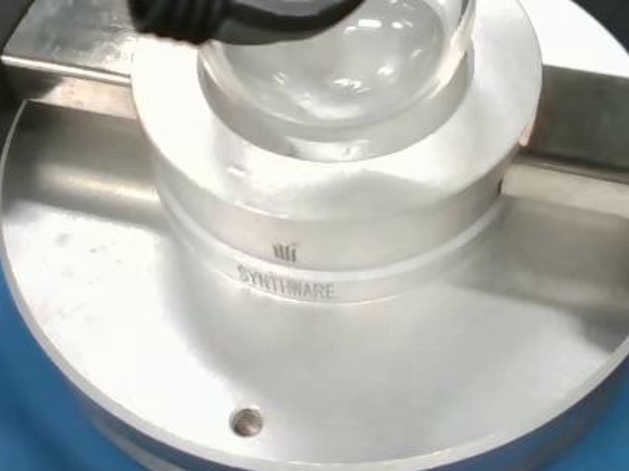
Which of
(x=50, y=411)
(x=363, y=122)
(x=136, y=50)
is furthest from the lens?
(x=50, y=411)

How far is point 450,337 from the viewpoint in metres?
0.177

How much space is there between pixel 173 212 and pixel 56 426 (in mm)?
56

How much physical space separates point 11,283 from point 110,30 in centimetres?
5.5

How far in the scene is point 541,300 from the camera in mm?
181

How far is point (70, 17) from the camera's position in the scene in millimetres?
196

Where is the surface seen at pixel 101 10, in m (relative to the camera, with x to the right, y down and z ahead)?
(-0.044, -0.047, 0.197)

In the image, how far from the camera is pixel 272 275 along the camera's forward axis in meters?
0.178

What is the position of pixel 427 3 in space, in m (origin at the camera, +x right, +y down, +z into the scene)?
(0.019, -0.040, 0.162)

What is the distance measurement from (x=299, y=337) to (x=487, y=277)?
0.039 m

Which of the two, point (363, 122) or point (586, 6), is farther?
point (586, 6)

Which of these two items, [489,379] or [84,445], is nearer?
[489,379]

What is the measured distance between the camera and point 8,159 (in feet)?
0.666

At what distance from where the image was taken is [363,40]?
16.0 centimetres

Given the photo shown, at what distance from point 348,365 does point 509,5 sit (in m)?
0.079

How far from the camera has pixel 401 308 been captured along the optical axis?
180 millimetres

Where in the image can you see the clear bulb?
(342, 37)

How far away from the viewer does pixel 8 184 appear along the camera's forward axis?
7.85 inches
